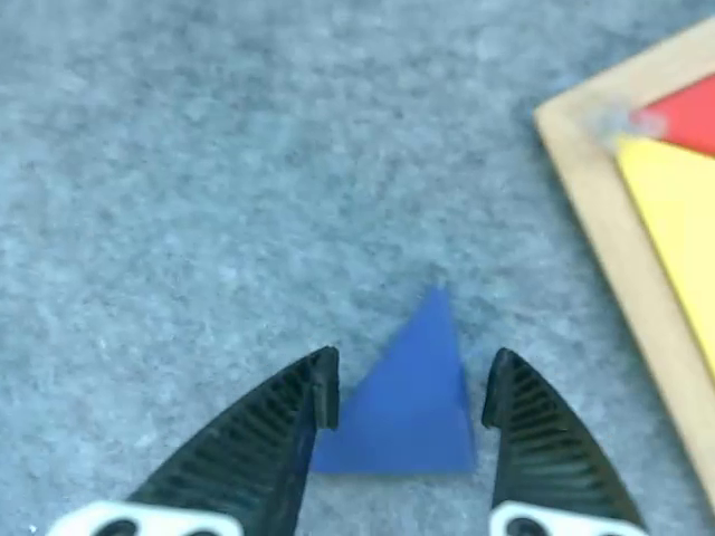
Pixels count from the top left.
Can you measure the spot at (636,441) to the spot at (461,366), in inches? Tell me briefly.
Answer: The distance of the spot at (636,441) from the spot at (461,366) is about 1.7 inches.
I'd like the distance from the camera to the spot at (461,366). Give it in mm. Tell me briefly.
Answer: The camera is separated from the spot at (461,366) by 124 millimetres.
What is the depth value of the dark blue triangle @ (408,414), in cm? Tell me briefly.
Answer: The range from the camera to the dark blue triangle @ (408,414) is 11.9 centimetres.
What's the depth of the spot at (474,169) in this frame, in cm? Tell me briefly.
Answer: In this image, the depth of the spot at (474,169) is roughly 11.6 centimetres.
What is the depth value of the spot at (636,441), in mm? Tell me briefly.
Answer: Relative to the camera, the spot at (636,441) sits at a depth of 117 millimetres.
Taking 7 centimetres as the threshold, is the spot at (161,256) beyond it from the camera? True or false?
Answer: true
